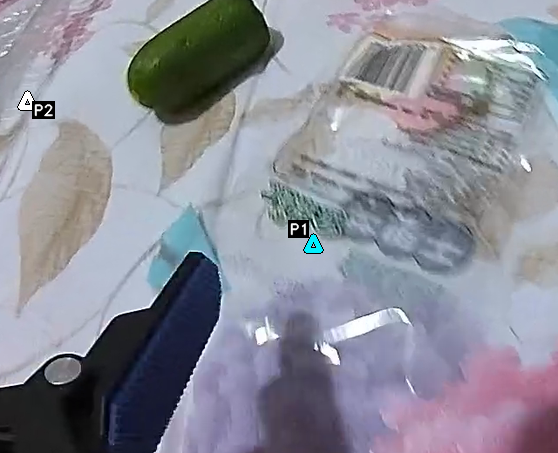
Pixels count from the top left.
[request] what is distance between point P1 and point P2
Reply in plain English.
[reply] The distance from point P1 to point P2 is 18.6 centimetres.
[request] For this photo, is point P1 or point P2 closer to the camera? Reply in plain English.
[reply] Comparing point P1 with point P2, the nearer to the camera is point P1.
